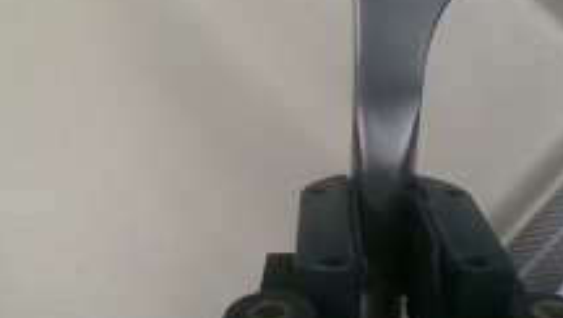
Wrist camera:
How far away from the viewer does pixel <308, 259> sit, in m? ~0.071 metres
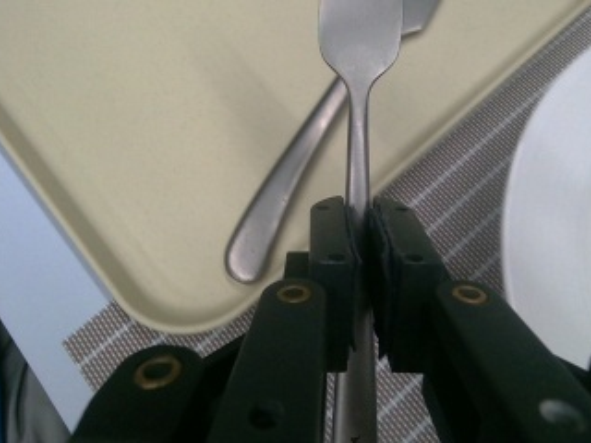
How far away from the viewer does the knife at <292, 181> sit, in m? ~0.164 metres
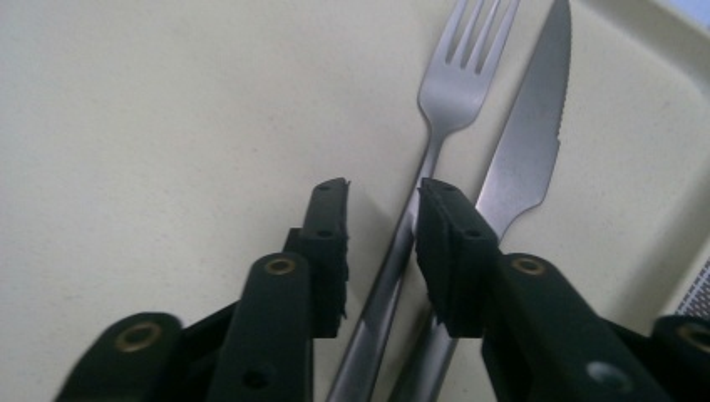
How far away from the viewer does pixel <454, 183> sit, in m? ~0.124 metres
